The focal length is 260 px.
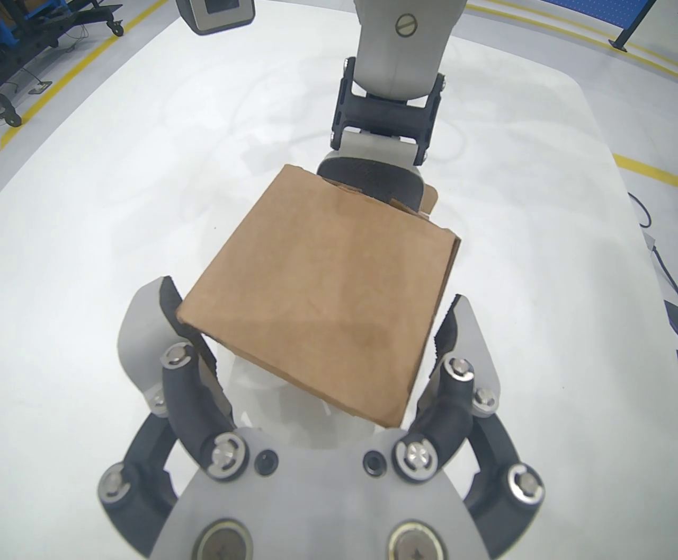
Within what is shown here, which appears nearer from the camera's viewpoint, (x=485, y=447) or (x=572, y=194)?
(x=485, y=447)

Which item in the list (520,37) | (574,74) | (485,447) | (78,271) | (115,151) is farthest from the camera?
(520,37)

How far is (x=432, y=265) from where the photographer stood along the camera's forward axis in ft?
0.317

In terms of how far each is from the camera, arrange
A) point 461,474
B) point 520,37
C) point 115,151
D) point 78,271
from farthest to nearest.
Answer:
point 520,37 > point 115,151 > point 78,271 > point 461,474

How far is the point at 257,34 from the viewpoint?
1.037 feet

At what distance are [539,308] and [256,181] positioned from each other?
0.245m

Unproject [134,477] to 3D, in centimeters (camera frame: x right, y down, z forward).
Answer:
(-4.9, 5.0, 6.1)

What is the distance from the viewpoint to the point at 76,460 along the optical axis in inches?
4.97

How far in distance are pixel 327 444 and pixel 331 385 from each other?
85 millimetres

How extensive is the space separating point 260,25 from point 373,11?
1.174 feet

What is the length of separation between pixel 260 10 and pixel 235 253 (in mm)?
472

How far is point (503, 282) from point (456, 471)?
135mm

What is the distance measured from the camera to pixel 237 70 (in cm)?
27.9

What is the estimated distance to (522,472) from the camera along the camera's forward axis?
62mm

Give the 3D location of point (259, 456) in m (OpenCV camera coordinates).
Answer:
(-0.015, 0.041, 0.059)

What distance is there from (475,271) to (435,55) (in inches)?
5.64

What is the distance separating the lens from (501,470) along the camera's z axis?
0.213 ft

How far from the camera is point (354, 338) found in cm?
8.3

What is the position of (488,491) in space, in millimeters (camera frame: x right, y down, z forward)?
(44, 55, 64)

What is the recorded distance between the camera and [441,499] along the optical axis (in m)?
0.052

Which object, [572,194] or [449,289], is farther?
[572,194]

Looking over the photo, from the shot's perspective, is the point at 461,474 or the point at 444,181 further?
the point at 444,181

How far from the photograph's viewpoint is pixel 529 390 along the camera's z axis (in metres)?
0.159
